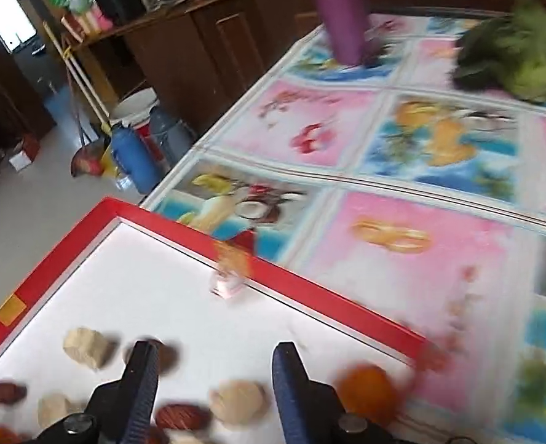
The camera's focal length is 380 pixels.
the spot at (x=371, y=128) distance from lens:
0.317 m
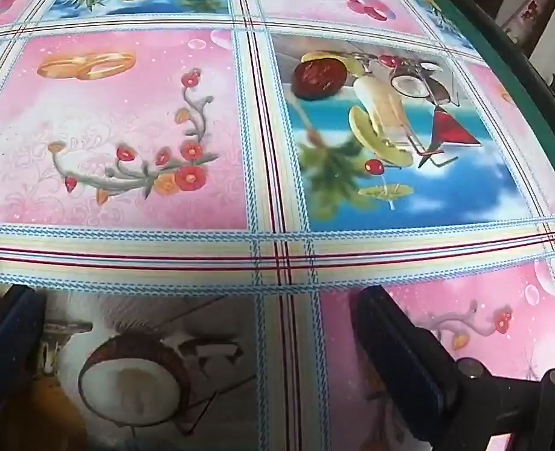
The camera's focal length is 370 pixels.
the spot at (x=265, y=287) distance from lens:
0.119 m
